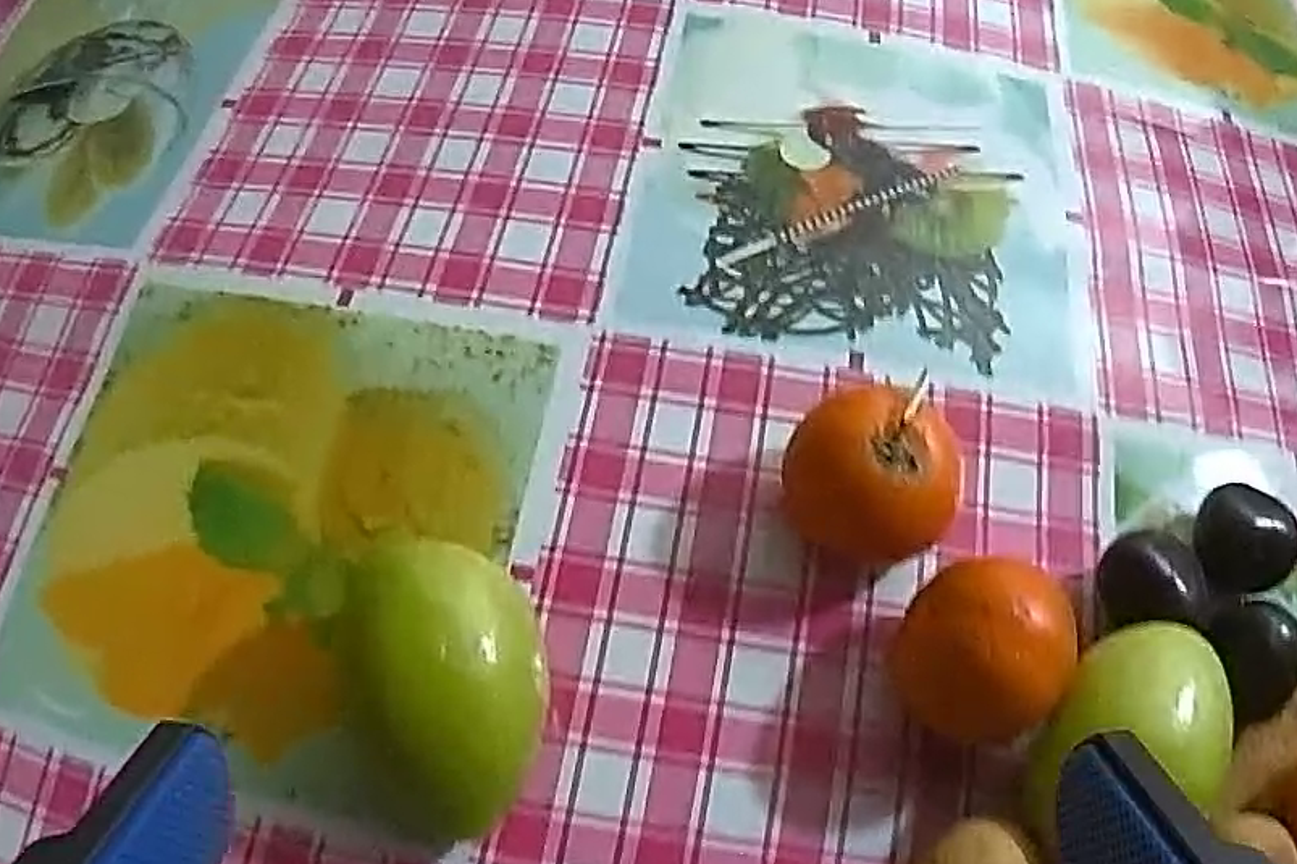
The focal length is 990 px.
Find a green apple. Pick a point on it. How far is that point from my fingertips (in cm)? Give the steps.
Where the fingertips would meet: at (633, 699), depth ≈ 13.1 cm
Green apple: at (443, 669), depth ≈ 15.6 cm
Forward = object depth − fingertip depth = 15.6 − 13.1 = 2.5 cm
Right of the fingertips ≈ -3.1 cm
Down from the fingertips ≈ 0.2 cm
Distance = √(forward² + right² + down²) = √(2.5² + (-3.1)² + 0.2²) = 4.0 cm
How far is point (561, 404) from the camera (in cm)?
21.7
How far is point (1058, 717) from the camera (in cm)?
16.0
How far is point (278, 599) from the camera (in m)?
0.194
